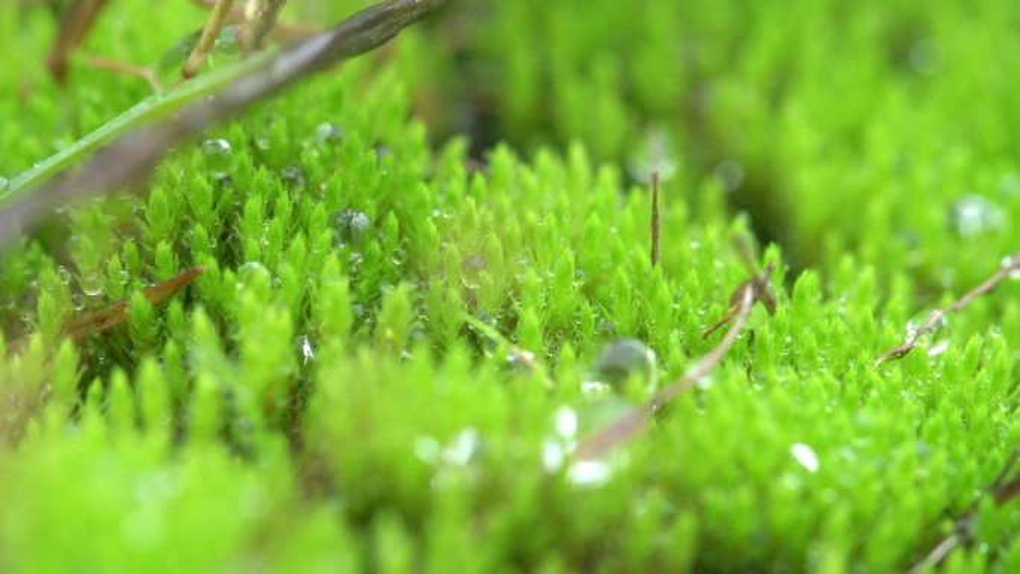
Question: Estimate how far from the lens the small wooden splinter located at 123,306 is. A rough figure will do.
Answer: Roughly 0.10 m.

